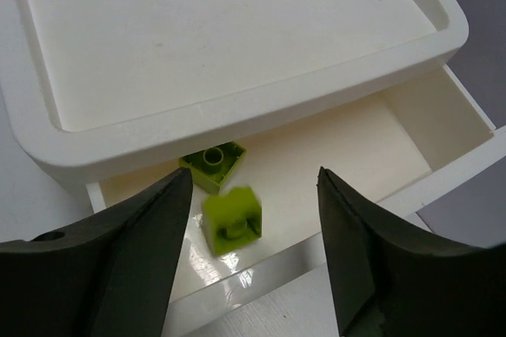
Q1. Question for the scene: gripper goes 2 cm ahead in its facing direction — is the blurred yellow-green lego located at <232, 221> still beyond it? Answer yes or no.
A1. no

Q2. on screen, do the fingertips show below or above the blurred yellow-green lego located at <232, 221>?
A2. above

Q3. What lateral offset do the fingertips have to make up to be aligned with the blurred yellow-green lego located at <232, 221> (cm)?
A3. left 1.6 cm

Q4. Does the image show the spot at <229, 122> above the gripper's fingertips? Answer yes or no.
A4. yes

